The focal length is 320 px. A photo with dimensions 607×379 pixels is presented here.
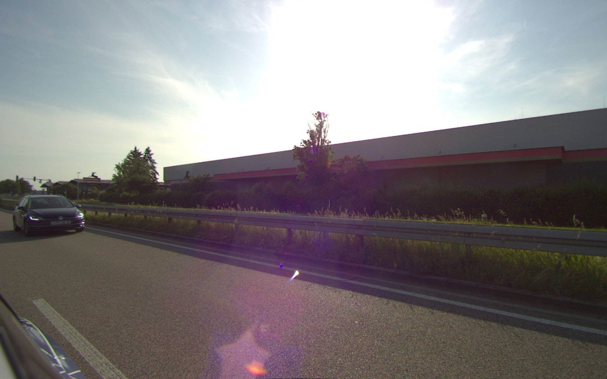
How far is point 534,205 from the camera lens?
2239cm

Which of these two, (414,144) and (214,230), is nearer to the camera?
(214,230)

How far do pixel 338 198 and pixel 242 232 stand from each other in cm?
2527

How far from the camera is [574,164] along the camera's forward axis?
2857 centimetres

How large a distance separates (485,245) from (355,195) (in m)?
27.7

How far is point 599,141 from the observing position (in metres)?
27.4

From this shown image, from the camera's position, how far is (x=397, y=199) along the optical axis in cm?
2906

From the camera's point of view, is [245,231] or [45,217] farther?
[45,217]

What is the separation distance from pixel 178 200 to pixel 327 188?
32.0 metres

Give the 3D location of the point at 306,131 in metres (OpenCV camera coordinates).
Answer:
(0.84, -6.20, 35.30)

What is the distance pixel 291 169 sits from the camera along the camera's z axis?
45.7 m

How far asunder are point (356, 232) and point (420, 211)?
2369cm

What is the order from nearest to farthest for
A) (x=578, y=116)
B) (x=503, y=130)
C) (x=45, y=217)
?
(x=45, y=217) < (x=578, y=116) < (x=503, y=130)

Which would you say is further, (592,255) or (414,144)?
(414,144)

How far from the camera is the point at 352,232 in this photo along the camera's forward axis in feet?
20.9

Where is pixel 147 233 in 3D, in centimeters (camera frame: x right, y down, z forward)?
(-531, 153, 1104)

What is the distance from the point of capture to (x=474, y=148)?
33.8 metres

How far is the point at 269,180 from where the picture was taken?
5507 cm

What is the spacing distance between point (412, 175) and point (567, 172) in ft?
47.9

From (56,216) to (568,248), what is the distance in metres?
16.2

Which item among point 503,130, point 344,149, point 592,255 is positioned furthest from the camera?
point 344,149

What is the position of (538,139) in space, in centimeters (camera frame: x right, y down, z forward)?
(2293, -454, 3019)

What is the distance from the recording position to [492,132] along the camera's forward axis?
107ft
